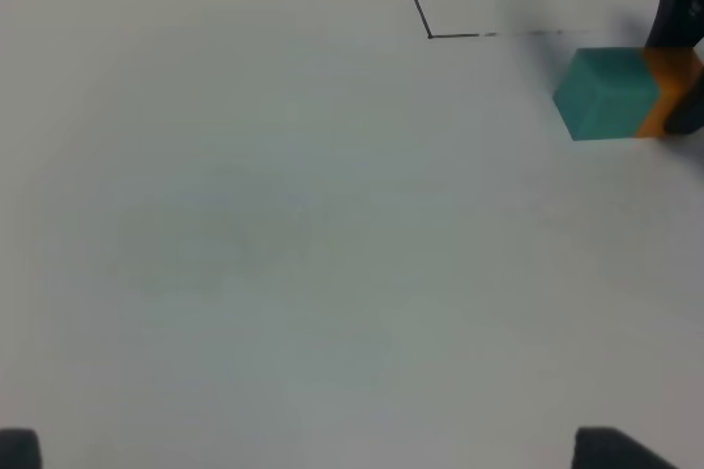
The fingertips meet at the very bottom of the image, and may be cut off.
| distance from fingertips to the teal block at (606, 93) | 41 centimeters |
